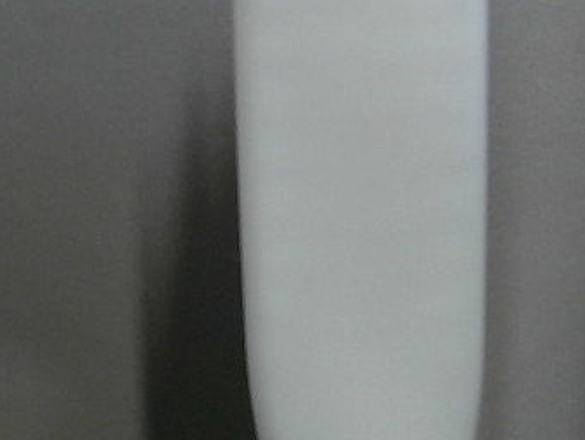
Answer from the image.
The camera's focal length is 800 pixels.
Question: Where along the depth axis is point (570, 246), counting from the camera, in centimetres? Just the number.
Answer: 25.5

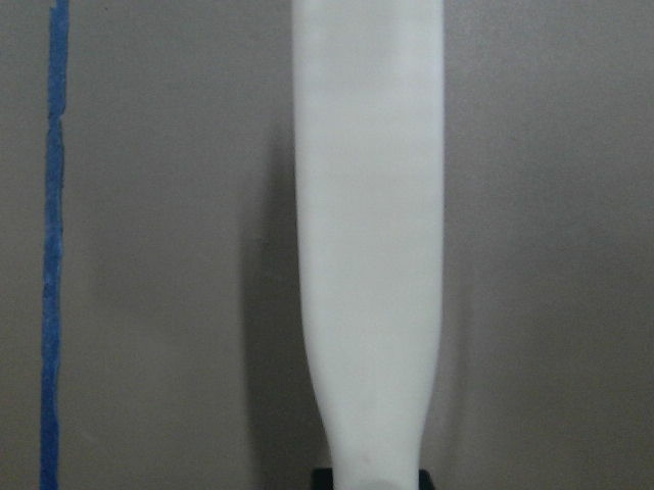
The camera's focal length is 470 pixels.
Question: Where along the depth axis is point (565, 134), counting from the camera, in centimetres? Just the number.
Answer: 23.8

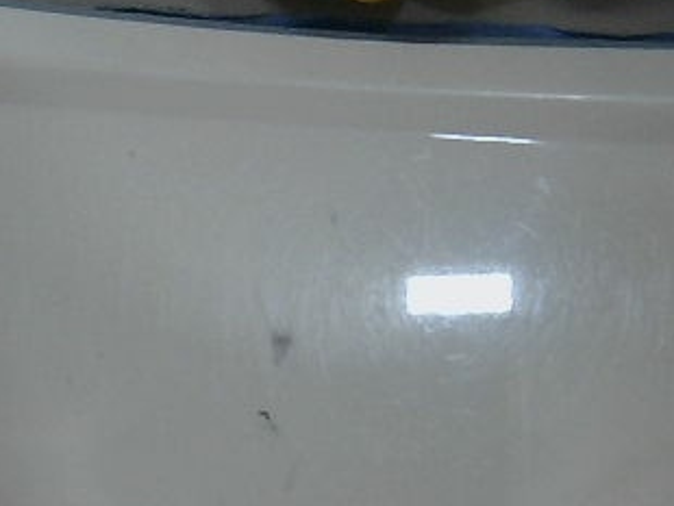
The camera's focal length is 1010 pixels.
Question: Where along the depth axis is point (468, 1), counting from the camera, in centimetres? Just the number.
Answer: 26.0

